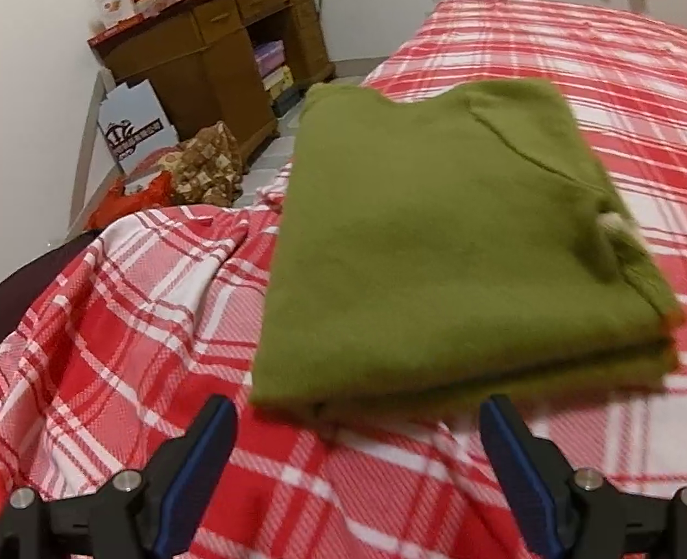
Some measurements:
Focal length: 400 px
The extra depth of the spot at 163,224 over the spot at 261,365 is 12.4 cm.
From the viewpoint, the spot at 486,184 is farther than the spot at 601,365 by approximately 4.4 cm.
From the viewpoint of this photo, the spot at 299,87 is 207.3 cm away.
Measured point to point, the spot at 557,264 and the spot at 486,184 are 5.4 cm apart.
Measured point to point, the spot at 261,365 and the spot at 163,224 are 18.1 cm apart.
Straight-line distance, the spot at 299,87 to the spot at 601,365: 226.9 cm.
